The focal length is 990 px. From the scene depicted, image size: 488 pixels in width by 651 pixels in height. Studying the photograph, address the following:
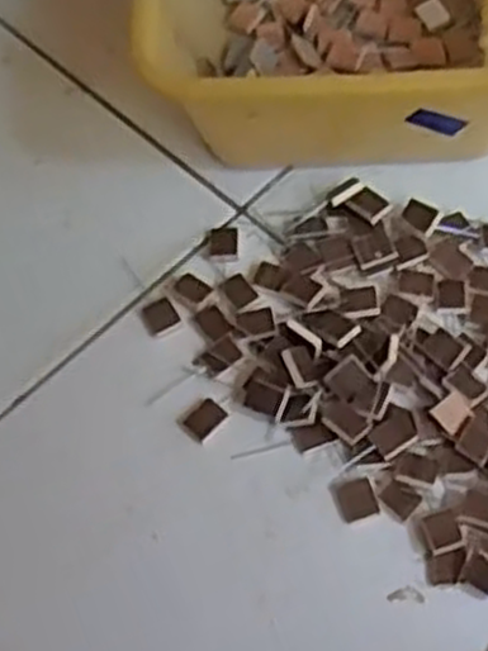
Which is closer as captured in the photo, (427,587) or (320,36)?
(427,587)

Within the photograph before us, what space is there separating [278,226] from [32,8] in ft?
0.916

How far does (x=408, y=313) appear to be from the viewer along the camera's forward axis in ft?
2.031

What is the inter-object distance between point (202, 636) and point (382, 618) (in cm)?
10.0

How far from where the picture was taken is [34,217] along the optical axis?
0.678 m

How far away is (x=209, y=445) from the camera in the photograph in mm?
601

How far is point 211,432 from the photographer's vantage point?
0.604 meters

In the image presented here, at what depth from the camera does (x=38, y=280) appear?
654mm

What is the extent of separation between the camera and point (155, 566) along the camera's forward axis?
0.568m

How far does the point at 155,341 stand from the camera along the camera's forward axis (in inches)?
25.05

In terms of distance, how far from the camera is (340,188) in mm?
662

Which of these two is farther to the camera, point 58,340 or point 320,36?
point 320,36

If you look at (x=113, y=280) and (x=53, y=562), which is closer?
(x=53, y=562)

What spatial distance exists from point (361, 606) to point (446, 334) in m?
0.173

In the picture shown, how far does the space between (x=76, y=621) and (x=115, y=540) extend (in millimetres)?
49

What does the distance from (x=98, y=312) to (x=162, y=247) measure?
0.062m

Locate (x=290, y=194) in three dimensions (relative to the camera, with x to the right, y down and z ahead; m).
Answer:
(0.033, -0.088, 0.676)

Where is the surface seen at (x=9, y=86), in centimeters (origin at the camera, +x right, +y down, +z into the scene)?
(-16.5, -16.9, 74.4)

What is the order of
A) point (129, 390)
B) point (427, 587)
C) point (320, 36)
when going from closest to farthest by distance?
point (427, 587), point (129, 390), point (320, 36)

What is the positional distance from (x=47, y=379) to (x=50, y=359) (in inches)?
0.50

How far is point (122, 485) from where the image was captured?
0.593 meters

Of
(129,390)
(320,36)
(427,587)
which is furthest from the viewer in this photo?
(320,36)

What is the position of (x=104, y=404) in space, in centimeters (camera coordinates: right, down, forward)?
(-8.4, 4.9, 61.7)
